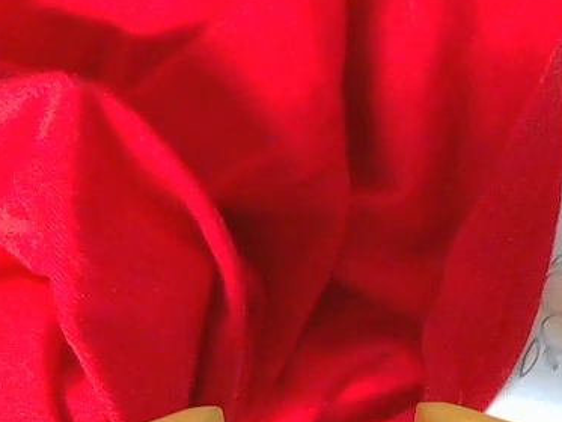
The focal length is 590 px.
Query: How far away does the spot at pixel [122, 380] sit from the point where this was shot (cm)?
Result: It's 12.1 cm away.
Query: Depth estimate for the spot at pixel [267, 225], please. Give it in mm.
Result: Around 143 mm.
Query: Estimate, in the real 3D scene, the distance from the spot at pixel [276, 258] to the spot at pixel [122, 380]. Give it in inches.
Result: I'd say 1.8 in.
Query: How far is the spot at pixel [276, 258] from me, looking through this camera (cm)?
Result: Depth: 14.4 cm.
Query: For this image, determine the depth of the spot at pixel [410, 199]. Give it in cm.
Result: Looks like 14.3 cm.
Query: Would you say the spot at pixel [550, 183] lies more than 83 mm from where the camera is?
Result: yes
